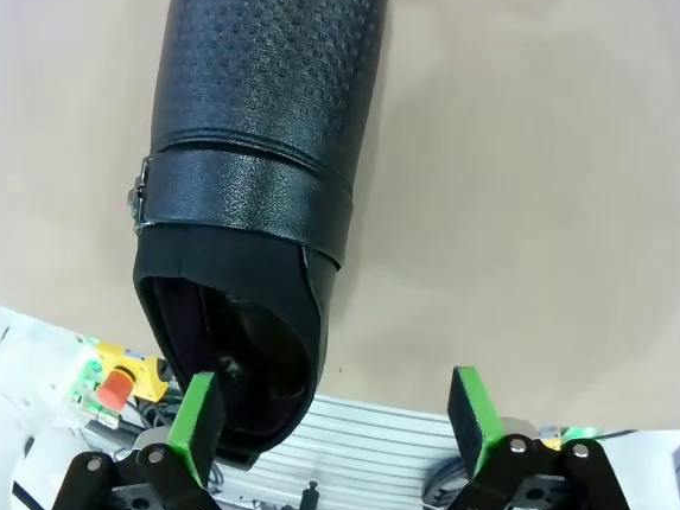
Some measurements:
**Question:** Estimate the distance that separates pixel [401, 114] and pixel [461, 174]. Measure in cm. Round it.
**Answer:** about 4 centimeters

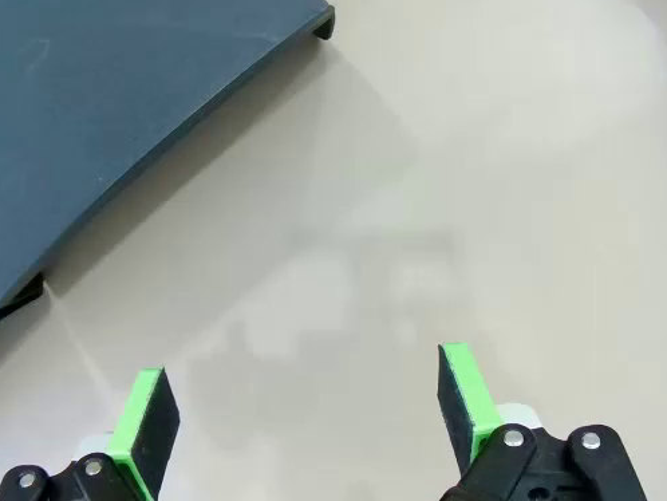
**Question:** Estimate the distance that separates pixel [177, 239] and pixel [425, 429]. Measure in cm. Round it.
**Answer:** about 17 centimeters

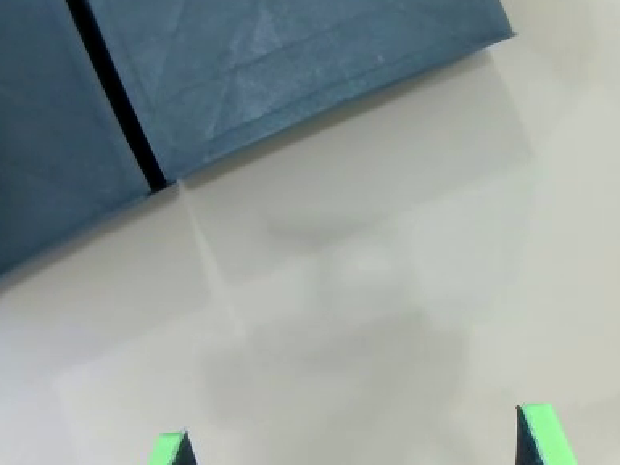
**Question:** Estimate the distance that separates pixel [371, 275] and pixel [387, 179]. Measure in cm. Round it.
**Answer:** about 6 centimeters

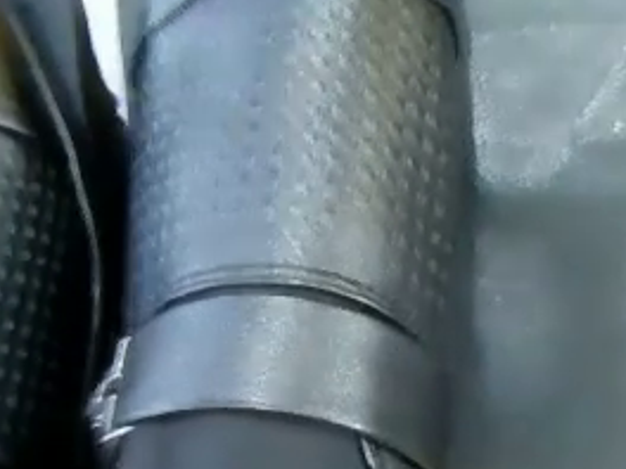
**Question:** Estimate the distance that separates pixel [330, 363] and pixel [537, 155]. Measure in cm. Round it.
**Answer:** about 10 centimeters

